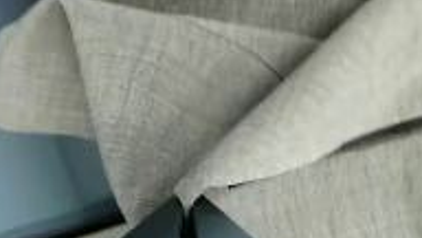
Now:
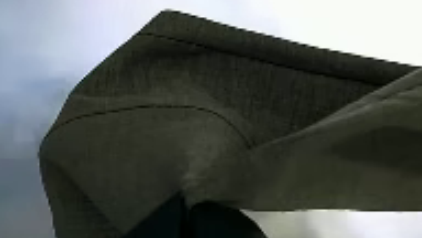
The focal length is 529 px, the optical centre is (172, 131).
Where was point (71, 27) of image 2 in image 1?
out of view
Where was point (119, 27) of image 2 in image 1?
out of view
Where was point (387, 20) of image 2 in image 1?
out of view
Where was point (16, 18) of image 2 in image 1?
out of view
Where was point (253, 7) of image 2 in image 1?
out of view
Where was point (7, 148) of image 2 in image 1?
out of view
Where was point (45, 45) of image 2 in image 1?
out of view
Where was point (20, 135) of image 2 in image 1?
out of view
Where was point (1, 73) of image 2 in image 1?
out of view
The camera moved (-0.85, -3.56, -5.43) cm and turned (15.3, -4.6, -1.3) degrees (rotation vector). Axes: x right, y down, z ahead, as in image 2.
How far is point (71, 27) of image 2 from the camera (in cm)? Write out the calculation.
In image 1: out of view, so can't triangulate
Depth ~ 34.3 cm
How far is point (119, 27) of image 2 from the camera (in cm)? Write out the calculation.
In image 1: out of view, so can't triangulate
Depth ~ 33.9 cm
